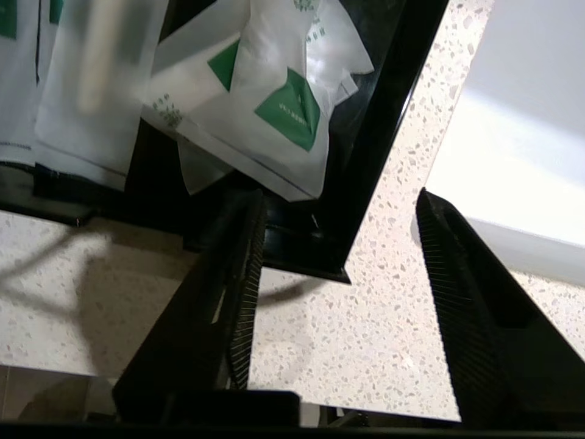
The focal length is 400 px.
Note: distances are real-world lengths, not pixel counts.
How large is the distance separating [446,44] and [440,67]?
12mm

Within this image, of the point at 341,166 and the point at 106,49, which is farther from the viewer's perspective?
the point at 341,166

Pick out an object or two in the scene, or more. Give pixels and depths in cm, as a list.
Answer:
- slim wrapped toothbrush [97, 60]: 17.8 cm

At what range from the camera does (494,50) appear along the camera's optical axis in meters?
0.357

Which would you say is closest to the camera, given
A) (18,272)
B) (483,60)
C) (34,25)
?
(34,25)

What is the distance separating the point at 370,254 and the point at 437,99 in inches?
3.88

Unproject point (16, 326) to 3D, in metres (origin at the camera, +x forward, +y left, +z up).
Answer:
(0.227, 0.154, -0.060)

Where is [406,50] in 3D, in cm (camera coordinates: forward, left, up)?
(18.8, -5.4, 8.1)

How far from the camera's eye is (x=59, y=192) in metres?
0.190

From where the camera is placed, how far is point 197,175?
0.198 m

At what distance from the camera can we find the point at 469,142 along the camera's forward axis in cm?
38.2

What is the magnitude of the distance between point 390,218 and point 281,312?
0.293 feet

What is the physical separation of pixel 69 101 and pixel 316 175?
0.384 ft

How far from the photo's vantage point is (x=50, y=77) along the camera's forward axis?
0.592 feet

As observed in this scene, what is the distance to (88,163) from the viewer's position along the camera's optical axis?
0.193 metres

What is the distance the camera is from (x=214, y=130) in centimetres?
18.3

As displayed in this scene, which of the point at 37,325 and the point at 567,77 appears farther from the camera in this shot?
the point at 567,77

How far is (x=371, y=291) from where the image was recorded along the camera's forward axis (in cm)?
25.4
